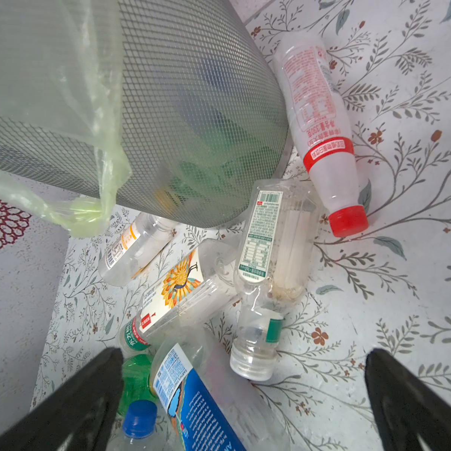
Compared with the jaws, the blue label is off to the left.
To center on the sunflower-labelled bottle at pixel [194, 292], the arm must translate left.
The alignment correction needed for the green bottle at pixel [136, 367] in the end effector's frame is 0.127 m left and 0.193 m down.
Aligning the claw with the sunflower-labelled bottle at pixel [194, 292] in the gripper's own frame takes 0.047 m left and 0.080 m down.
